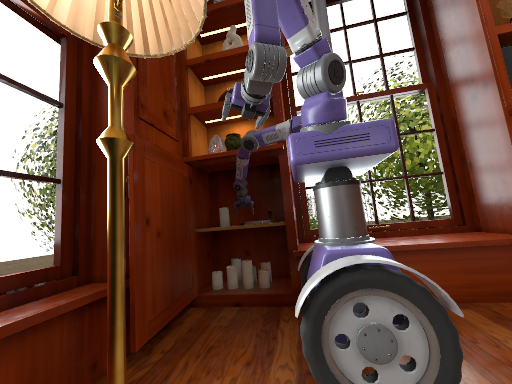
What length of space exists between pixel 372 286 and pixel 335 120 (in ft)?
1.460

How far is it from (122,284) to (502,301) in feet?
5.049

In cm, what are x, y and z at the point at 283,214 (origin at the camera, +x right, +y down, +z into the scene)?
(19.4, 15.8, 154.2)

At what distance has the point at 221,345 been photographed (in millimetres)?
855

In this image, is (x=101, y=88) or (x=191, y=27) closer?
(x=191, y=27)

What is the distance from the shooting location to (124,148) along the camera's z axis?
1.276ft

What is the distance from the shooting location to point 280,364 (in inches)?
28.08

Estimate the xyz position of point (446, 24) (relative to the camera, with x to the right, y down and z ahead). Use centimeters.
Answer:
(121.1, -106.5, 139.3)

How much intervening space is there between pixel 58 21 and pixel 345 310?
935mm

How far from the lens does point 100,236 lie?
0.851 meters

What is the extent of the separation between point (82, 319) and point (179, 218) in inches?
21.30

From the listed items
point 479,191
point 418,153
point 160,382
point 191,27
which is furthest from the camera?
point 418,153

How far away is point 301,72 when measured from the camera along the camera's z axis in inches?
26.20

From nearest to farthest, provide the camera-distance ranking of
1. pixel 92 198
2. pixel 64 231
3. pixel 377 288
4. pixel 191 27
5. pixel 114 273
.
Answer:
1. pixel 114 273
2. pixel 377 288
3. pixel 191 27
4. pixel 64 231
5. pixel 92 198

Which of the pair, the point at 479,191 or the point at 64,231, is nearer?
the point at 64,231

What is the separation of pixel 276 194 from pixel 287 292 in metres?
0.649

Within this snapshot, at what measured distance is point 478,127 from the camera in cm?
124.1

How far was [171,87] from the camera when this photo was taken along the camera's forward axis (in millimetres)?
1362

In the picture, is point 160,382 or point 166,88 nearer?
point 160,382

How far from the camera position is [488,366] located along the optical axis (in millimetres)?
626

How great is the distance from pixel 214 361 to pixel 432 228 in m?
1.452

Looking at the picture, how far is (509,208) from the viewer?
1.112m

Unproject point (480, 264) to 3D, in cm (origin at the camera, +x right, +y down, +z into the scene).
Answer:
(106.4, 34.4, 103.8)
